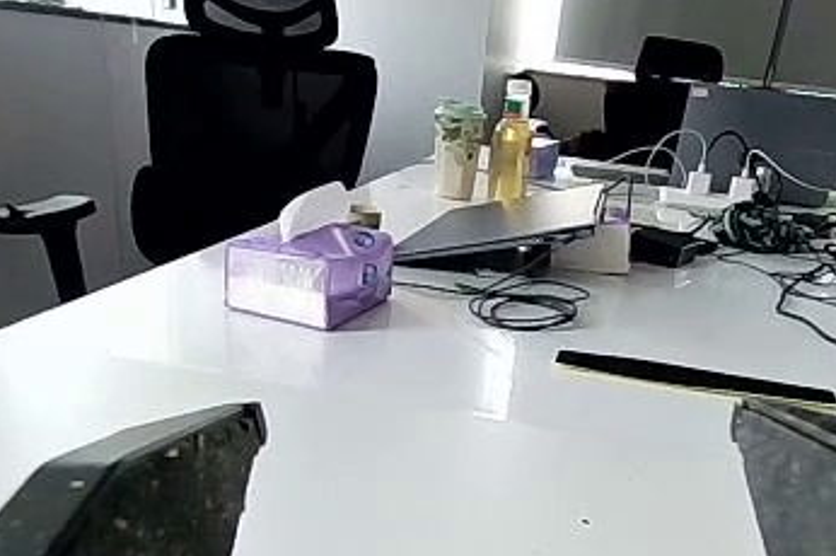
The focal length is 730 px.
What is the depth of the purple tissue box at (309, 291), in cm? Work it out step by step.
Real span ≈ 7.4 cm
Edge pixels: (309, 233), (309, 325)
Span in pixels = 325 - 233 = 92 px
Depth = focal length × real span / span in pixels = 730 × 7.4 / 92 = 58.7 cm
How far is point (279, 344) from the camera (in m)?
0.548
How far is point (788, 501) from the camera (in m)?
0.083
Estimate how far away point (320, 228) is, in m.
0.615
